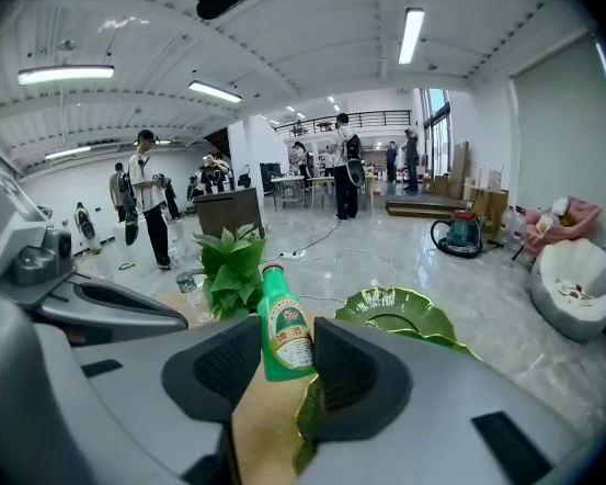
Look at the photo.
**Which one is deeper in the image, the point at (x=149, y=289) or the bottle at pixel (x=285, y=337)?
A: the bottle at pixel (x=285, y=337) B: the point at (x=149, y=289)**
B

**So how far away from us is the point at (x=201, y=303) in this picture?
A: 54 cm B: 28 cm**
A

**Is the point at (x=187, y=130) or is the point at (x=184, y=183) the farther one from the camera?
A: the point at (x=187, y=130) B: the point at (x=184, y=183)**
B

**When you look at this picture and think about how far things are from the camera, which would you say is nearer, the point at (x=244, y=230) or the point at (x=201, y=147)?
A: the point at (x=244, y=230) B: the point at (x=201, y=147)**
A

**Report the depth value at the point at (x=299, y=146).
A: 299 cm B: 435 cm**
B

